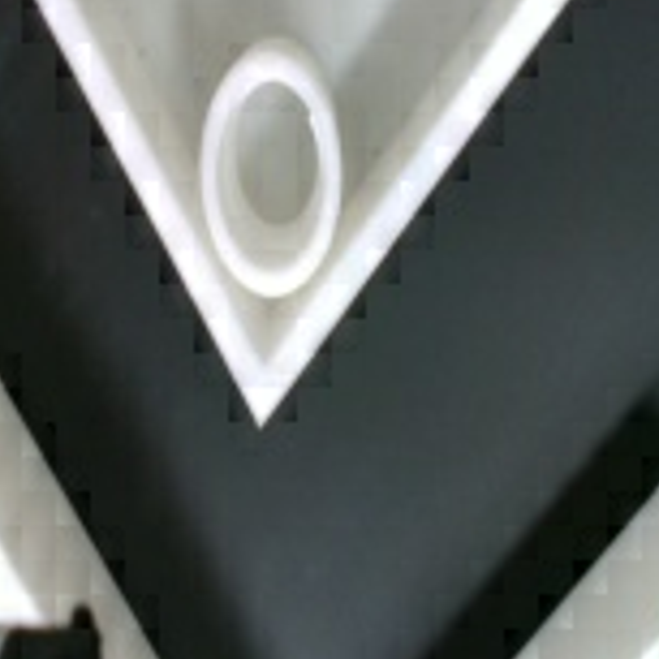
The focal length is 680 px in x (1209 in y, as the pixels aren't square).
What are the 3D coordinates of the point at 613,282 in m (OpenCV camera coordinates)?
(0.080, -0.008, 0.192)

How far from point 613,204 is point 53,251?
15.4cm

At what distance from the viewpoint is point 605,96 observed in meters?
0.18

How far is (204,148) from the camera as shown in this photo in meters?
0.15

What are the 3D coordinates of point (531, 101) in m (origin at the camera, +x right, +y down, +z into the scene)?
(0.055, -0.035, 0.182)

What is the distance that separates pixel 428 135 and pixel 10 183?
0.11 meters

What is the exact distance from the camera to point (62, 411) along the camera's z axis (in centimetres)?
19.4

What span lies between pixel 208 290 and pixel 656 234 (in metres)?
0.12

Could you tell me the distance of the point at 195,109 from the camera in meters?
0.18

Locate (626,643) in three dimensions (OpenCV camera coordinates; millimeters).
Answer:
(80, 47, 183)

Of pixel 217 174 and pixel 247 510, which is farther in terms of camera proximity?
pixel 247 510

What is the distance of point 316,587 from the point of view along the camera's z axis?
206mm

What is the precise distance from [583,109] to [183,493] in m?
0.13

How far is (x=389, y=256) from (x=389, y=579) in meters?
0.06

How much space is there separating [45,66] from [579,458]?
0.16 m

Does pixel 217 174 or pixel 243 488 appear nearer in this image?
pixel 217 174

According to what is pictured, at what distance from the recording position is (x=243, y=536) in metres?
0.20

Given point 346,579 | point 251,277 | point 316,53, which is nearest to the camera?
point 251,277

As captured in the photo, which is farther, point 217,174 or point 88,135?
point 88,135

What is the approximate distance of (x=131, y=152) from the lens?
0.481 ft

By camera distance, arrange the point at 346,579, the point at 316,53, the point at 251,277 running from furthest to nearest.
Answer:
the point at 346,579 → the point at 316,53 → the point at 251,277

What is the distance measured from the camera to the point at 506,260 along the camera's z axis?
190 mm

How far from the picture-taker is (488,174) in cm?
18.5
